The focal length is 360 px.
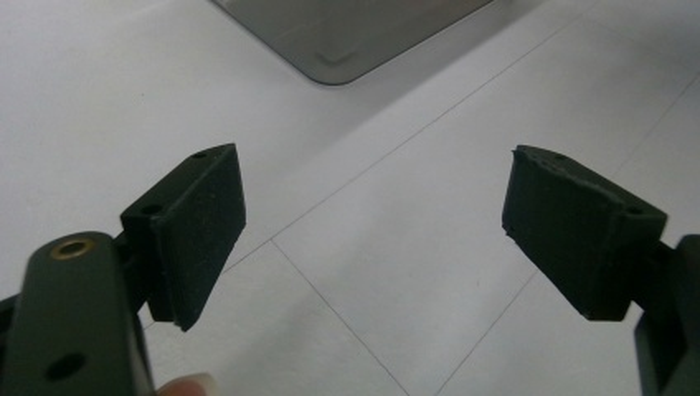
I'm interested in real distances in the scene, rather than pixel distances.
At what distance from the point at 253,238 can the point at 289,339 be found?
0.048 metres

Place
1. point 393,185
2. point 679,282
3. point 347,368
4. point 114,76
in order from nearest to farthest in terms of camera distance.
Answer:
point 679,282 < point 347,368 < point 393,185 < point 114,76

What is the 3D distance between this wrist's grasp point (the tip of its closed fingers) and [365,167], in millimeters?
85

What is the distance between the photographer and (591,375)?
0.142m

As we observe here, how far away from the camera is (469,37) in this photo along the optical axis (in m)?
0.263

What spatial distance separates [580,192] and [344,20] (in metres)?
0.229

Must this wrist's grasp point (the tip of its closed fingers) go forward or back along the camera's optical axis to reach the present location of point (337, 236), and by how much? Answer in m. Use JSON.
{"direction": "forward", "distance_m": 0.061}

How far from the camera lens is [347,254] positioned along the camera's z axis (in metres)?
0.163

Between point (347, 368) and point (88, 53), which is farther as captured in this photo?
point (88, 53)

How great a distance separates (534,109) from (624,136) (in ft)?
0.183

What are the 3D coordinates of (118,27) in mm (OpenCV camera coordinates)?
(-159, -117, 243)

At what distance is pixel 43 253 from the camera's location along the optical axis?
6.7cm

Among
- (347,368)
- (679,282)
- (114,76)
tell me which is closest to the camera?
(679,282)

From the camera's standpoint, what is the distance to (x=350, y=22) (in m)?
0.259

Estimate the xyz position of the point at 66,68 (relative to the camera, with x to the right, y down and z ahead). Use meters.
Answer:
(-0.174, -0.080, 0.218)

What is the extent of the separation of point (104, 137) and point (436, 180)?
0.179 metres

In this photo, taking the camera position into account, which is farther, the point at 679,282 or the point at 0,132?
the point at 0,132

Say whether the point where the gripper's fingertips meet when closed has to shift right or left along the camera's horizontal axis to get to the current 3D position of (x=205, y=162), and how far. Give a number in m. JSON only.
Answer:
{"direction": "left", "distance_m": 0.041}

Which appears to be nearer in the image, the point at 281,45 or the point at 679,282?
the point at 679,282

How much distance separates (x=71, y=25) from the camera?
241mm

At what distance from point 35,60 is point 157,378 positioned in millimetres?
215

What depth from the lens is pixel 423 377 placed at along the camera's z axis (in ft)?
0.451

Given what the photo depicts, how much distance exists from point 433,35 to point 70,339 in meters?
0.270

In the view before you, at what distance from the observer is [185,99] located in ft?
0.689

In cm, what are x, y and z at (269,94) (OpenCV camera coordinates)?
(-4.9, -6.3, 21.7)

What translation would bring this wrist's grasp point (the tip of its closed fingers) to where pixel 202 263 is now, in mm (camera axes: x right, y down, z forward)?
(-39, 20, -25)

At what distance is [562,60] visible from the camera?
255 millimetres
